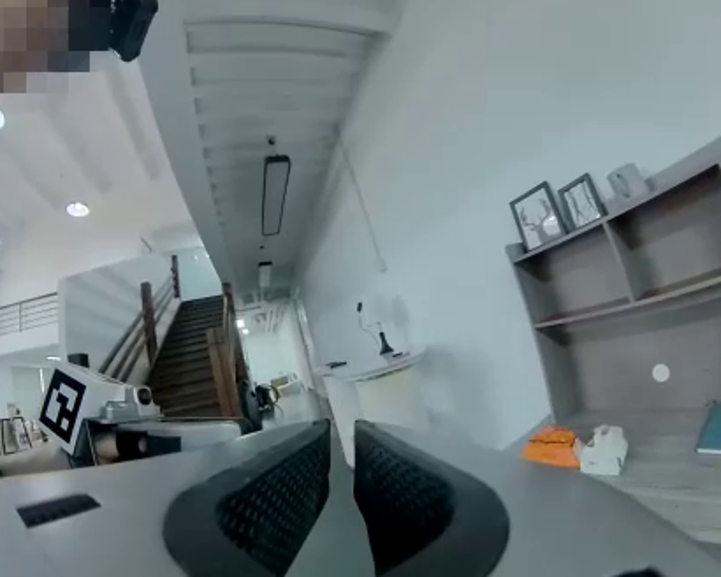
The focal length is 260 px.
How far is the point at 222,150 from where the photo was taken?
6.247 feet

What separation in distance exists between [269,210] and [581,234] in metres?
2.358

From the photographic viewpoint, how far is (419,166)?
131.0 centimetres

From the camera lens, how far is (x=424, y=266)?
1.434m

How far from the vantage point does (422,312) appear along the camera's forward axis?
1508 millimetres

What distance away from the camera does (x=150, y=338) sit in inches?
137.75

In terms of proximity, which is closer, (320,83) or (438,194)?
(438,194)

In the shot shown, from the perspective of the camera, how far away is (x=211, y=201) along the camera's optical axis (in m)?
2.382

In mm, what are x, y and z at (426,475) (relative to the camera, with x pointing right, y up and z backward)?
(21, -57, -70)

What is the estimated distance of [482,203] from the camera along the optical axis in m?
1.007

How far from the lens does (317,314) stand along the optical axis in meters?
3.783

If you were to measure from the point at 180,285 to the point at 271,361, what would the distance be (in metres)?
2.477

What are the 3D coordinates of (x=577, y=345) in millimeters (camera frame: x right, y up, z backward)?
(707, -180, -729)

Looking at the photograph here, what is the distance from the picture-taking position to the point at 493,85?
81.0cm

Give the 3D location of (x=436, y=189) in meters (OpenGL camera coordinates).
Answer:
(0.372, 0.480, -1.232)

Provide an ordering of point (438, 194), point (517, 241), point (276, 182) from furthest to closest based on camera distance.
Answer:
point (276, 182), point (438, 194), point (517, 241)

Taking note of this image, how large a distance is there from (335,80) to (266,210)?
1.261 meters

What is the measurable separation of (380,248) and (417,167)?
64.5cm

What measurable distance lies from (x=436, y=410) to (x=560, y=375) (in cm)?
90.8

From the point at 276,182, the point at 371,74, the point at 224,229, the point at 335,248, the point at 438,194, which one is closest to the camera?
the point at 438,194

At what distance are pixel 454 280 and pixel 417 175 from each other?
0.583 metres

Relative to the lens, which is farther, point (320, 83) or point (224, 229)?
point (224, 229)

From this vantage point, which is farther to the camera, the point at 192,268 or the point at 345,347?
the point at 192,268
